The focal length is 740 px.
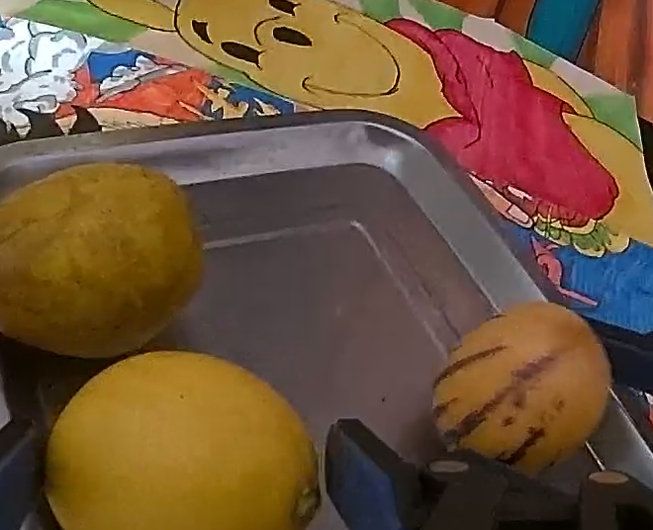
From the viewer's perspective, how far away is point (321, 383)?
226 millimetres

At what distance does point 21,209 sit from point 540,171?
0.30 meters

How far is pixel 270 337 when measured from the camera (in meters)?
0.23

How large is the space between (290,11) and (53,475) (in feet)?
1.20

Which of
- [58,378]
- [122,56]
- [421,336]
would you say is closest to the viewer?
[58,378]

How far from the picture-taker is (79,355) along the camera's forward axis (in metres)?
0.19

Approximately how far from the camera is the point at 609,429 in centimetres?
23.6

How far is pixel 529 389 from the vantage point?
18.8 cm

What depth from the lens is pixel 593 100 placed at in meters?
0.50

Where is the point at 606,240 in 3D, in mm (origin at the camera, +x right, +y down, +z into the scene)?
(132, -11, 326)

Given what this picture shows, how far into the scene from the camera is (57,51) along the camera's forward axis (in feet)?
1.01

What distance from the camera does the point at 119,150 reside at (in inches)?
10.20

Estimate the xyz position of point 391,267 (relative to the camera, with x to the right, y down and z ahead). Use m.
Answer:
(0.024, 0.001, 0.273)

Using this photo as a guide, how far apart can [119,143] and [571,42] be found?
0.63 metres

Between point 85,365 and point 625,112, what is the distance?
0.45 meters

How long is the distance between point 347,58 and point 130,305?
0.914ft

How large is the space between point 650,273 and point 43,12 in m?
0.33

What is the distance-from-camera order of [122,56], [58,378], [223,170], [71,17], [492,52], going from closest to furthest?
1. [58,378]
2. [223,170]
3. [122,56]
4. [71,17]
5. [492,52]

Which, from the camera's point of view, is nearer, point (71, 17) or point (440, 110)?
point (71, 17)

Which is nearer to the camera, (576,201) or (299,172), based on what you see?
(299,172)

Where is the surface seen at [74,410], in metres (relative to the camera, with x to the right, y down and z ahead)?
(-0.053, 0.031, 0.147)

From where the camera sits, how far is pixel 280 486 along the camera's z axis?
143 mm

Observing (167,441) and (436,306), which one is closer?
(167,441)
